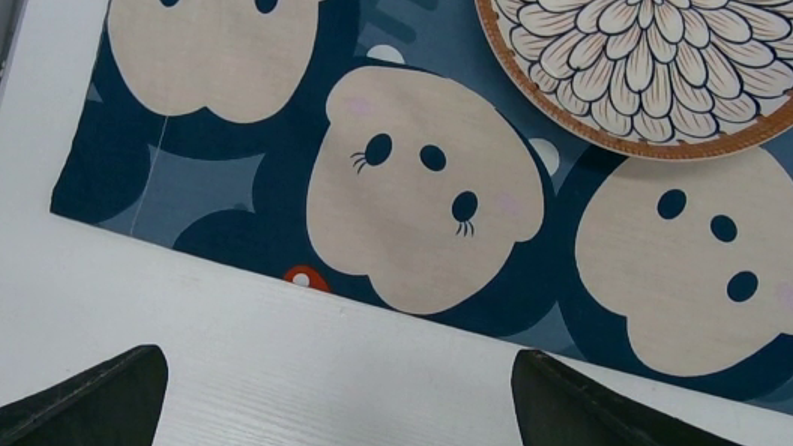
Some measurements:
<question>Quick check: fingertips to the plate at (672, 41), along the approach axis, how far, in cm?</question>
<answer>22.8</answer>
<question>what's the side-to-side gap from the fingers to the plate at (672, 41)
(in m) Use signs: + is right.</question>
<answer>0.175</answer>
